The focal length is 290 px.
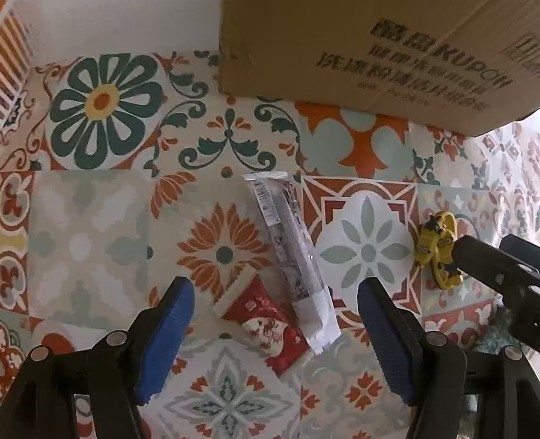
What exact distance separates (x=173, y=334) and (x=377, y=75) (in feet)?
0.54

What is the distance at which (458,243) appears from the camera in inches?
5.12

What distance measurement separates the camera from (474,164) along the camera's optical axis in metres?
0.21

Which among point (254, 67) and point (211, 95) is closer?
point (254, 67)

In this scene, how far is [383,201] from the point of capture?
0.19m

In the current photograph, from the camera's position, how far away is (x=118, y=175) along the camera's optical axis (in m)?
0.16

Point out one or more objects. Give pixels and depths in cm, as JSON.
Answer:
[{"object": "red packet", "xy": [267, 323], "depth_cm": 14.7}, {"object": "long sachet", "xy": [291, 250], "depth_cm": 15.5}]

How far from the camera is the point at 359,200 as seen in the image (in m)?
0.19

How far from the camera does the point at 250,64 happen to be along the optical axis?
141mm

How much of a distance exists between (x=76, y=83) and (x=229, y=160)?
0.14 metres

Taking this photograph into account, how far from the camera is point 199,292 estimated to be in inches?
6.37

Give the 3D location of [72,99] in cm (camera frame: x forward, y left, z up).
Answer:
(16.0, 14.5, 8.5)

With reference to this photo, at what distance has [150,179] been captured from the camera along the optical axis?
0.540 ft

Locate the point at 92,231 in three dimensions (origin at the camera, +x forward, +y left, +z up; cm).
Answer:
(15.4, 11.0, -0.8)

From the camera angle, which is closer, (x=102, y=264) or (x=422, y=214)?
(x=102, y=264)

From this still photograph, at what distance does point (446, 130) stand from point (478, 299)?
0.15 meters

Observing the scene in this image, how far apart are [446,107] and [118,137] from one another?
0.23 metres
